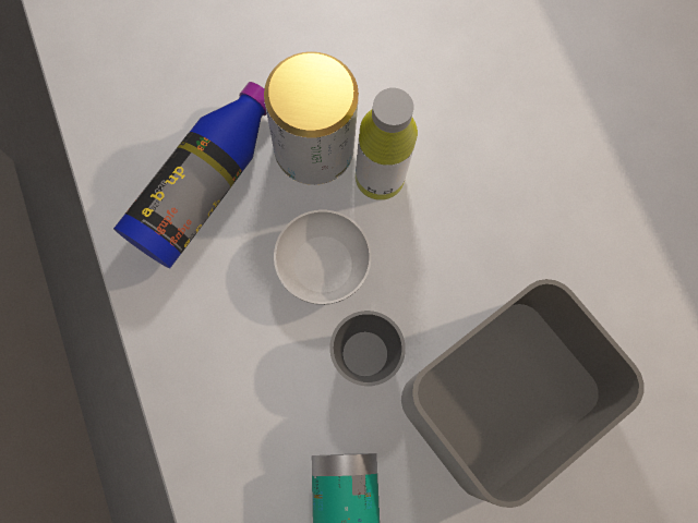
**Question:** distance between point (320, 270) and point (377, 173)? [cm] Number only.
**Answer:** 10.2

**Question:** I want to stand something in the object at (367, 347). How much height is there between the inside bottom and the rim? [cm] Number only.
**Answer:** 3.9

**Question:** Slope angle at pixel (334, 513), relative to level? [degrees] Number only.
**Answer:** 21

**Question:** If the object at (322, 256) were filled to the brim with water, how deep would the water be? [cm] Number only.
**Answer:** 2.8

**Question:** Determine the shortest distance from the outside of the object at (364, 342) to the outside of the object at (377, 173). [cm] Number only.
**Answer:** 11.2

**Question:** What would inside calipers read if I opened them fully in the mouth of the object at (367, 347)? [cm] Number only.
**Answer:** 5.5

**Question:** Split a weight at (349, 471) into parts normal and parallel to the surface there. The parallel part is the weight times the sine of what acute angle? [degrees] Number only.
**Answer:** 7

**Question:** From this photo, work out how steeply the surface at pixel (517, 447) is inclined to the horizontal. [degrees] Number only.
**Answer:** 0

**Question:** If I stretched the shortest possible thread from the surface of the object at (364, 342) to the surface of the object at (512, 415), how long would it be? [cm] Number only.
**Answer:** 1.3

